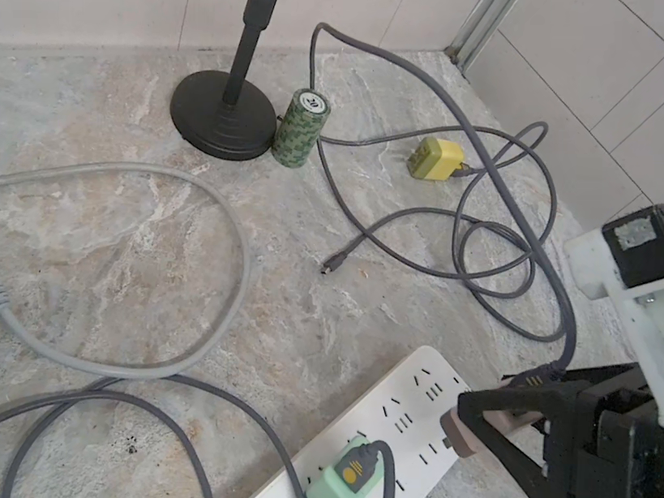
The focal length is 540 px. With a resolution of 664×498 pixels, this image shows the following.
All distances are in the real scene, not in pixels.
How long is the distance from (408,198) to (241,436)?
0.315m

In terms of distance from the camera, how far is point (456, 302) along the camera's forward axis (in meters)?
0.547

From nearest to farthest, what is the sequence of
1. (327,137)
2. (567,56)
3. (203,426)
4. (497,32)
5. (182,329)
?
(203,426)
(182,329)
(327,137)
(567,56)
(497,32)

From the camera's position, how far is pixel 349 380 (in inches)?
17.59

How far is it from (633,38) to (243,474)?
646 mm

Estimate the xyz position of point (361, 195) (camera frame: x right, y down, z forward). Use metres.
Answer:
(0.025, -0.052, 0.574)

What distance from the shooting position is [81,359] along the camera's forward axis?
0.359m

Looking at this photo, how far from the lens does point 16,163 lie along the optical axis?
16.38 inches

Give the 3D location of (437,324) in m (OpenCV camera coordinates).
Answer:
(0.090, 0.064, 0.519)

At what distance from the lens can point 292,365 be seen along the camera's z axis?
0.431 m

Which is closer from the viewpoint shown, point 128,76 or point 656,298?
point 656,298

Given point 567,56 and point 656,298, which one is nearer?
point 656,298

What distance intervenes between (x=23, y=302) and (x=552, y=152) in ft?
2.263

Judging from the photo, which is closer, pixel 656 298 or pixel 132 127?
pixel 656 298

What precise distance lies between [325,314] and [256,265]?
0.231 feet

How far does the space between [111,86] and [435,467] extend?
0.426 meters

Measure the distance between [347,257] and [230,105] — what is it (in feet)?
0.615

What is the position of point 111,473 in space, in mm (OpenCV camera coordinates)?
(-141, 133, 333)

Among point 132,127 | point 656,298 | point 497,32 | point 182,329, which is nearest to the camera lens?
point 656,298

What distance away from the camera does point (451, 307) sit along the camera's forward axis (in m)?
0.539

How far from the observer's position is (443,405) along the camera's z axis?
1.434 feet

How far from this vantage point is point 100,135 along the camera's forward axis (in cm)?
46.9

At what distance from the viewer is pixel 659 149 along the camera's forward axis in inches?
27.52
